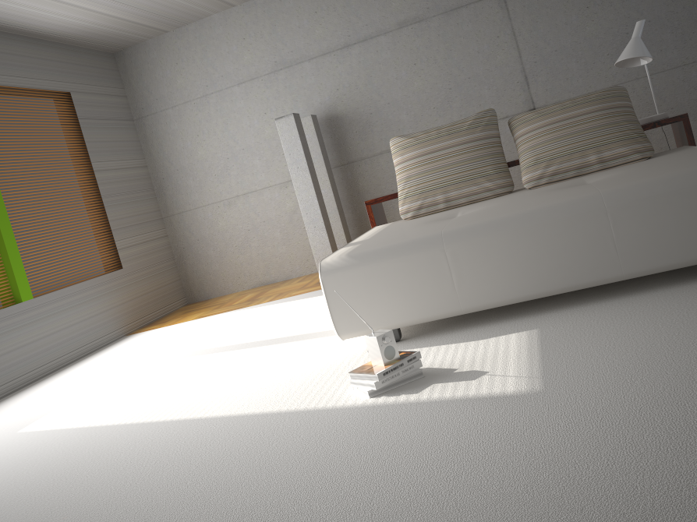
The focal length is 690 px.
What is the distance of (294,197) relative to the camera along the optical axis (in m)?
7.79

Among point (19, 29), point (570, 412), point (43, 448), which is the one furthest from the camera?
point (19, 29)

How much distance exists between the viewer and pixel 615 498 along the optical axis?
5.45 ft

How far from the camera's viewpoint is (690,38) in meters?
6.54

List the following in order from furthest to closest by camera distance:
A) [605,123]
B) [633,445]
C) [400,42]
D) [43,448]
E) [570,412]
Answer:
[400,42] → [605,123] → [43,448] → [570,412] → [633,445]

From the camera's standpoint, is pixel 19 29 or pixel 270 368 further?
pixel 19 29

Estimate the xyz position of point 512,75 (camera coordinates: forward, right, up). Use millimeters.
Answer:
(6987, 1675, 1891)

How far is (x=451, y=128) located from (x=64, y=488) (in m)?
3.32

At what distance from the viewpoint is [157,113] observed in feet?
26.3

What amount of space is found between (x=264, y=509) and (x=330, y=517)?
27cm

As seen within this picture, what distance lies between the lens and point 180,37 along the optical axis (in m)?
7.78

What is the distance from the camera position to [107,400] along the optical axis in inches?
167

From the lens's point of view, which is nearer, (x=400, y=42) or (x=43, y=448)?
(x=43, y=448)

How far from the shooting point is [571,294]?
3649 millimetres

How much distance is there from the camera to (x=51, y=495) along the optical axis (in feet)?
9.14

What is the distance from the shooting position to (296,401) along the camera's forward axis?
10.3 feet

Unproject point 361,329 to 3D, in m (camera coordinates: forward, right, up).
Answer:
(3.63, 0.07, -0.35)

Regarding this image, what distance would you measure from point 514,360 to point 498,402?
0.44 m

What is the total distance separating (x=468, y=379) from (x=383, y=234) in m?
1.58

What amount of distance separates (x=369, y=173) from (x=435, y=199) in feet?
9.62

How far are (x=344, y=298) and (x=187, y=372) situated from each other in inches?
54.9

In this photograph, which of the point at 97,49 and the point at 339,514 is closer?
the point at 339,514

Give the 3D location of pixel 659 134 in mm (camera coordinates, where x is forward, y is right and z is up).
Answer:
(6760, 3041, 1240)
